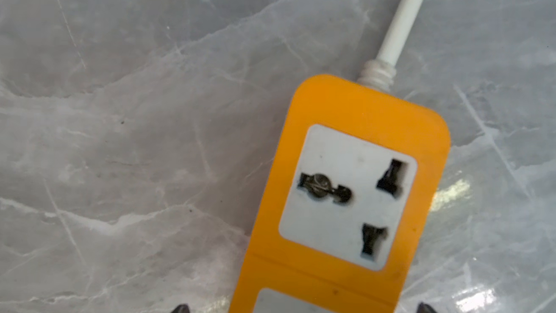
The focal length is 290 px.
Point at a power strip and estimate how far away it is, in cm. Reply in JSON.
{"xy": [361, 155], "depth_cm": 8.5}
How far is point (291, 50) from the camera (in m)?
0.114
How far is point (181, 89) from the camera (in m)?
0.118
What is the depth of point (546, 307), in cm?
11.4
